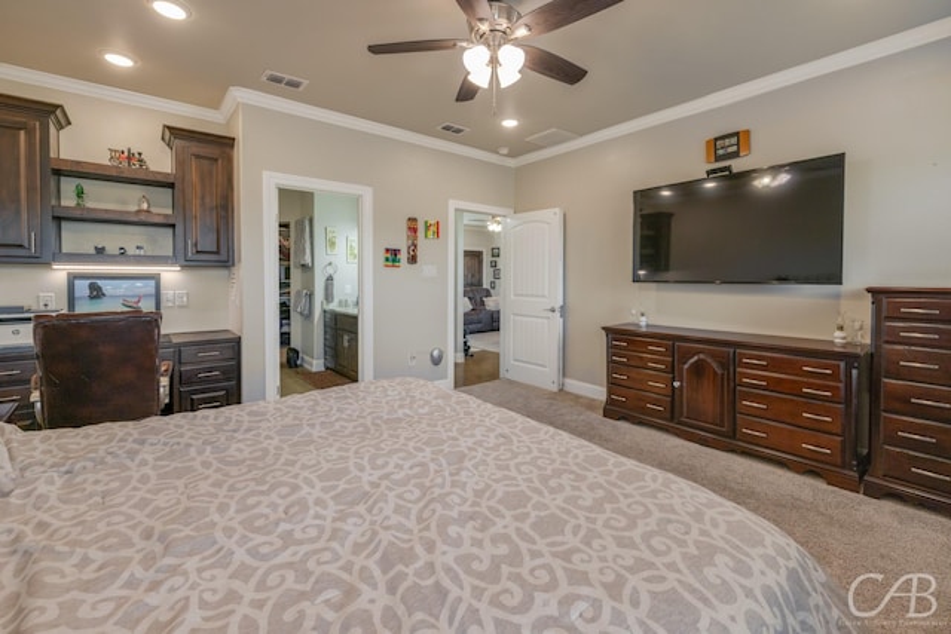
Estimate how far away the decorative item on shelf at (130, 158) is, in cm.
336.1
